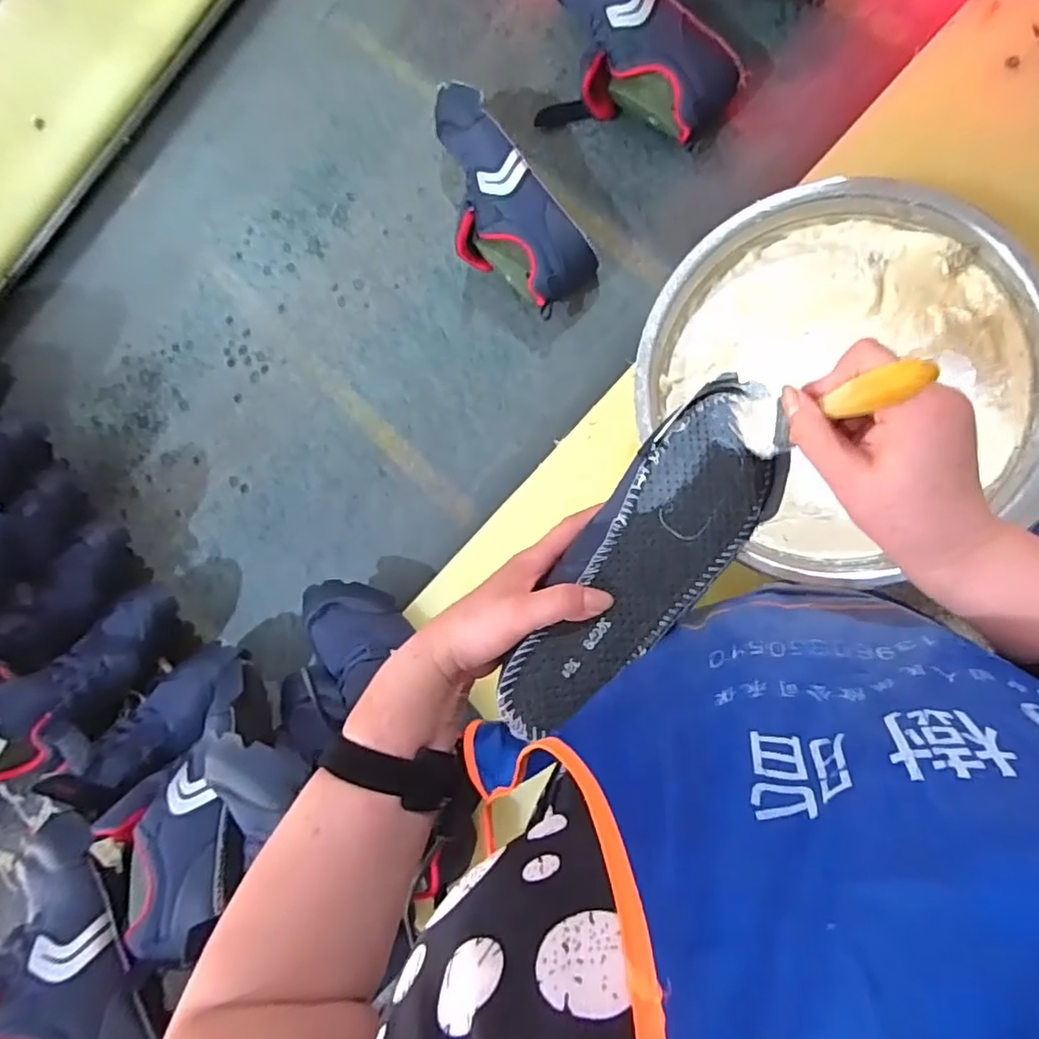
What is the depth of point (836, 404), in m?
0.325
